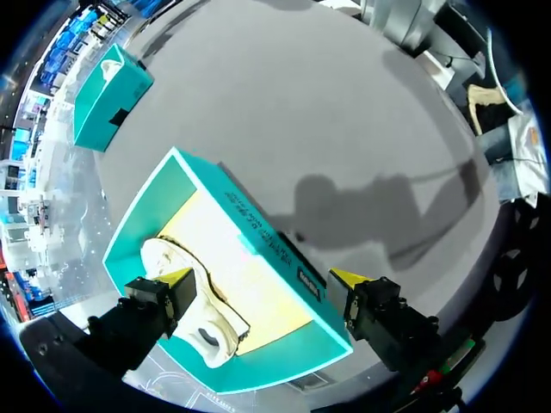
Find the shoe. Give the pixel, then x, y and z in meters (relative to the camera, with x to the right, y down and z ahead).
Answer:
(202, 301), at (-0.122, 0.173, 0.282)

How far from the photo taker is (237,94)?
1.107 ft

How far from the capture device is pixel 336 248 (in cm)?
31.0

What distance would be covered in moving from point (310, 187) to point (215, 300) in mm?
280

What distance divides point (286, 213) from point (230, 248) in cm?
12.5

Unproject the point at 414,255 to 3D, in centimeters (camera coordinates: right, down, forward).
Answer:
(30.2, 10.3, 28.2)

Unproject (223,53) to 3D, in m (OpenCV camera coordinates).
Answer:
(-0.123, -0.403, 0.344)

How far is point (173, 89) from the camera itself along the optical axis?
365 mm

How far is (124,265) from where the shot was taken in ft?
0.933

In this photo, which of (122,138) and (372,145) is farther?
(122,138)

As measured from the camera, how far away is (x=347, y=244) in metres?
0.307

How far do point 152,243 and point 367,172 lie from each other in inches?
17.20

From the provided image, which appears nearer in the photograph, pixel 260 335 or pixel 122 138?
pixel 260 335

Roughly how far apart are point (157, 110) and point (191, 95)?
0.378 feet

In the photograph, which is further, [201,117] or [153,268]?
[201,117]

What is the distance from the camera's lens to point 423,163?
0.908 ft

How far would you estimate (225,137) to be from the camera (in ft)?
1.117

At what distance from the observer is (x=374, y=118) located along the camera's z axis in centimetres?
29.4
